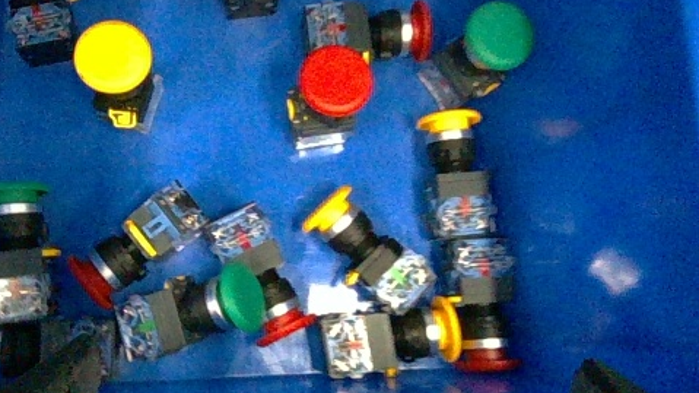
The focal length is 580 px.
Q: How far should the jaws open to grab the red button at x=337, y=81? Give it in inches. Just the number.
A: 1.5
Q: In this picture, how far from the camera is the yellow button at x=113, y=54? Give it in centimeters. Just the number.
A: 29.2
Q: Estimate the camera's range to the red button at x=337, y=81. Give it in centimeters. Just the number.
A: 29.7
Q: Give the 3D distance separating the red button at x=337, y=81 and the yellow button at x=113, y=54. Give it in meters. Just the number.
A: 0.114
